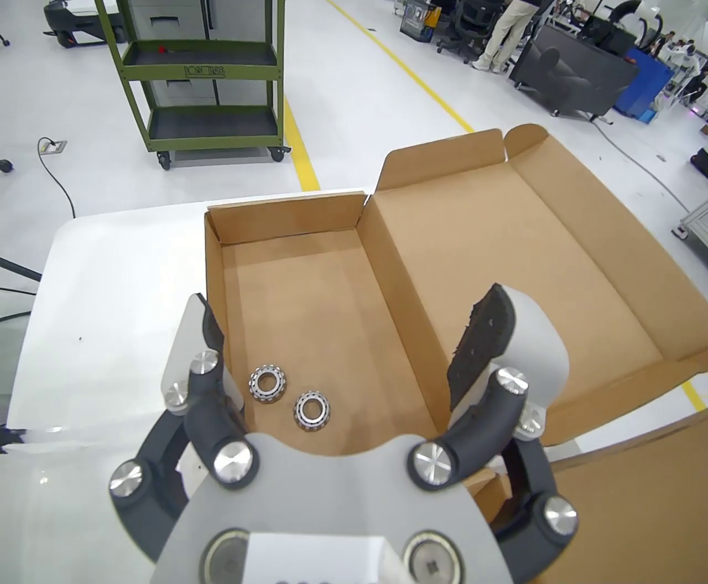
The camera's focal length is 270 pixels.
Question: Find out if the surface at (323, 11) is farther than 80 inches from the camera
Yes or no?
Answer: Yes

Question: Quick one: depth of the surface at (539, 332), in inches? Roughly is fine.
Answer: Roughly 3 inches from the viewpoint.

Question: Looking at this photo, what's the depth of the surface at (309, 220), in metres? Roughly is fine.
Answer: Roughly 0.37 metres.

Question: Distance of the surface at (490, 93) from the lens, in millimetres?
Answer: The surface at (490, 93) sits about 2504 millimetres away.

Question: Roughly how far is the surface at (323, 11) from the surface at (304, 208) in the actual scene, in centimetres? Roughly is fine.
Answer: It comes to 450 centimetres.

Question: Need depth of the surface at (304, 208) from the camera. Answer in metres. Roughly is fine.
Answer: 0.36 metres, roughly.

